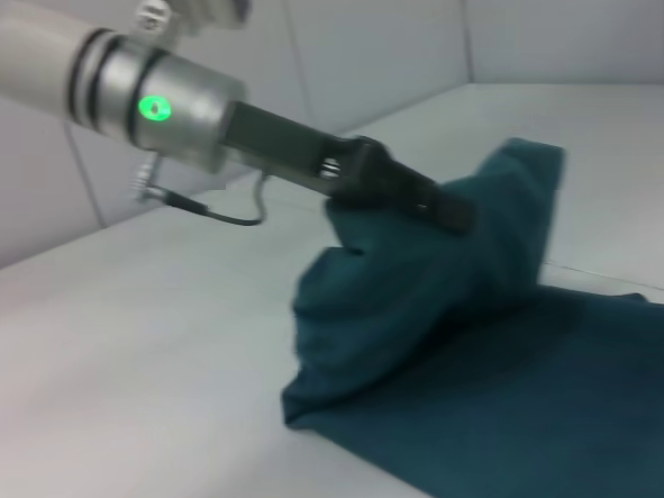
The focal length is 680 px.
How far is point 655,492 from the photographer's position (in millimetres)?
346

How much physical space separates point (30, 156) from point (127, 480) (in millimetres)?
583

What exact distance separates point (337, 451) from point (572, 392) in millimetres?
153

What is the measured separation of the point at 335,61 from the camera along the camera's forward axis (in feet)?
3.703

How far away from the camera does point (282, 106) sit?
3.588 feet

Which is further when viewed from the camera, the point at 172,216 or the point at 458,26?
the point at 458,26

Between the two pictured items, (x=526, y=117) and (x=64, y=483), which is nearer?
(x=64, y=483)

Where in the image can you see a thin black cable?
[187, 204]

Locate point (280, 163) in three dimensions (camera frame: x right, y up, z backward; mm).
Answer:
(-29, 48, -382)

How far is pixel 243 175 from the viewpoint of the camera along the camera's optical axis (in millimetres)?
1067

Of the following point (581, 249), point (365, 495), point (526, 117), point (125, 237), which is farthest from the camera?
point (526, 117)

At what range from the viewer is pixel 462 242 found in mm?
441

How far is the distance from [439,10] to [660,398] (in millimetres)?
964

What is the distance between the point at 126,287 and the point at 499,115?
25.69 inches

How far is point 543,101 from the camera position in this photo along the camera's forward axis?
1111mm

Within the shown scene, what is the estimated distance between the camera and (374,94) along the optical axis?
3.923 ft

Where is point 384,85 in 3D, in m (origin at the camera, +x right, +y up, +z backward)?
(0.093, 0.288, -1.203)

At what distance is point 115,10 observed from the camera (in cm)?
90.5
